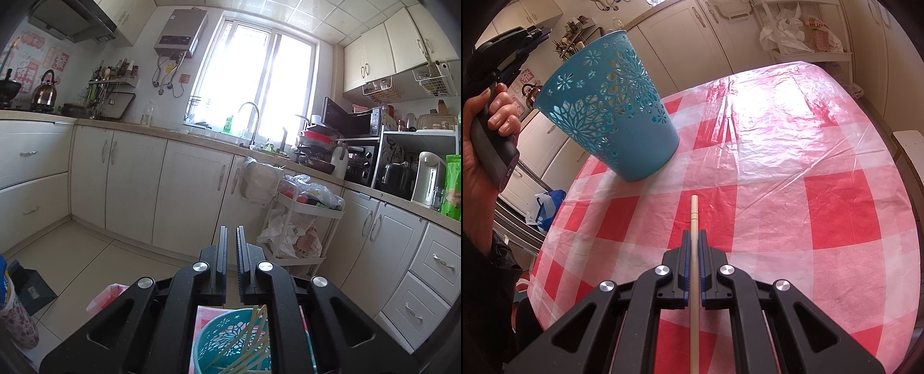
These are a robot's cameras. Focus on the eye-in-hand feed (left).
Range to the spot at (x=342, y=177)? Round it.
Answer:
111 centimetres
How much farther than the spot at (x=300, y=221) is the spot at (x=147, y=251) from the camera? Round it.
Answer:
26 centimetres
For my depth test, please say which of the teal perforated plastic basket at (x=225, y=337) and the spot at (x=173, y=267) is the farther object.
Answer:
the spot at (x=173, y=267)
